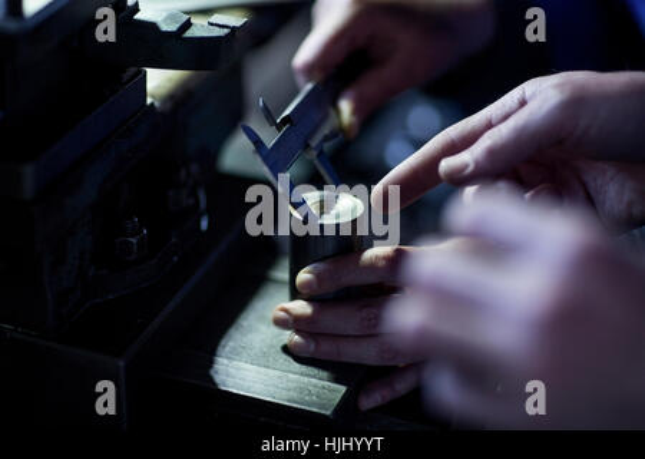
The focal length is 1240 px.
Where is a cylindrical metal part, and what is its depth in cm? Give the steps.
Position in the image: (326, 235)
Opposite edges: (295, 299), (344, 194)
Size in pixels = √((344 − 295)² + (299 − 194)²) = 116 px
Physical size ≈ 6.0 cm
Distance from the camera = focal length × physical size / size in pixels = 1240 × 6.0 / 116 = 64.1 cm
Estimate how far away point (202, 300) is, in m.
0.68
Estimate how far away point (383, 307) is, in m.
0.66
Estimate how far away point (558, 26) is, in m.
0.81
